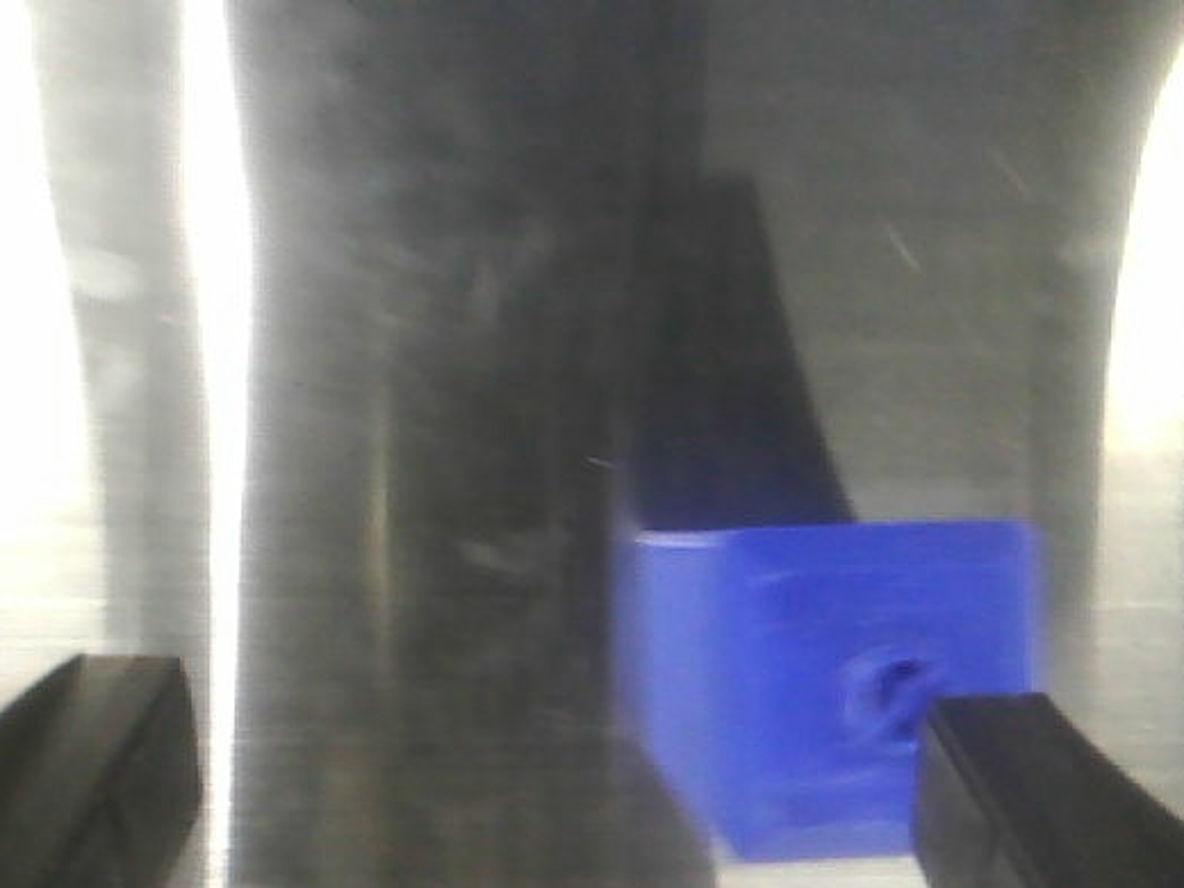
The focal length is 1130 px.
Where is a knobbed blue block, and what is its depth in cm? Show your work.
Location: (786, 654)
Edge pixels: (824, 524), (831, 854)
Apparent size = sqrt((831 - 824)**2 + (854 - 524)**2) = 330 px
Physical size ~ 4.6 cm
Distance from the camera = focal length * physical size / apparent size = 1130 * 4.6 / 330 = 15.8 cm
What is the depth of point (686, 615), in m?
0.188
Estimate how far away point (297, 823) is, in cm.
22.7
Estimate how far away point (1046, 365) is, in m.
0.231
